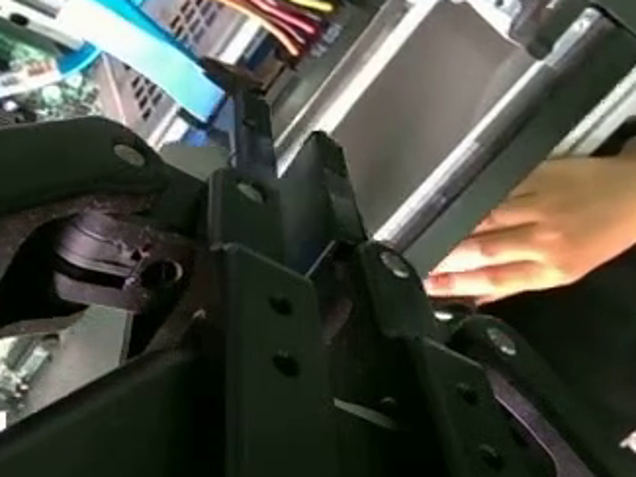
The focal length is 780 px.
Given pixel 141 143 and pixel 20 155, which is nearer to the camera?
pixel 20 155

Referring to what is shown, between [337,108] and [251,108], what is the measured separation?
93 mm

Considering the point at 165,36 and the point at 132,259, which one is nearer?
the point at 132,259

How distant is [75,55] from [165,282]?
0.683 ft

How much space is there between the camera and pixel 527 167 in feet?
0.85

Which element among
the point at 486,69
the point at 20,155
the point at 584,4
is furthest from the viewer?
the point at 486,69

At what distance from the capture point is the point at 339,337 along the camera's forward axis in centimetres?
11.9

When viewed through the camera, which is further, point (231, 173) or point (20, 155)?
point (231, 173)

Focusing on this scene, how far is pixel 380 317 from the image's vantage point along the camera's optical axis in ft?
0.37

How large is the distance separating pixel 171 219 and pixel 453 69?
0.635 feet

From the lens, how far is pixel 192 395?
8.3cm

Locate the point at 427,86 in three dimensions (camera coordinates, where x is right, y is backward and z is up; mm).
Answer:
(40, -295, 57)

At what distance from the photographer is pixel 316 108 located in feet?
0.79

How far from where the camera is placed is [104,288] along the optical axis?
0.354 ft

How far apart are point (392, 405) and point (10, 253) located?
5.1 cm

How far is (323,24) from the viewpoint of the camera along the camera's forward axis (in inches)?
8.14

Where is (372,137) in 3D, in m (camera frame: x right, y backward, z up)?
(0.021, -0.311, 0.040)

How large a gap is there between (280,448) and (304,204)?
0.07m

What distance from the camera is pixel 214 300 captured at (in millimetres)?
93

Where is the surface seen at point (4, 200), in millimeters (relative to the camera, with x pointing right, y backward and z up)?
(-36, -86, 4)

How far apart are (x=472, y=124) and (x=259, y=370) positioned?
0.19 m

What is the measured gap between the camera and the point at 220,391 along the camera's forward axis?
0.08 metres

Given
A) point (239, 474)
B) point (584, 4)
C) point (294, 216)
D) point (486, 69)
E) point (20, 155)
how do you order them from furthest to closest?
point (486, 69) → point (584, 4) → point (294, 216) → point (20, 155) → point (239, 474)
